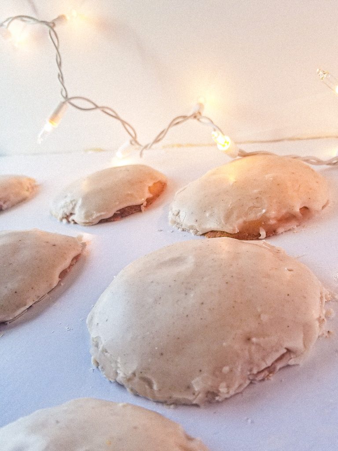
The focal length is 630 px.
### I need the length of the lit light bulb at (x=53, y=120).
roughly 1.3 in

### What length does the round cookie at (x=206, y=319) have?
roughly 4.2 in

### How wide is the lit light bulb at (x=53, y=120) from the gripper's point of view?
roughly 0.3 in

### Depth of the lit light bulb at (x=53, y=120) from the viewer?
roughly 16.4 in

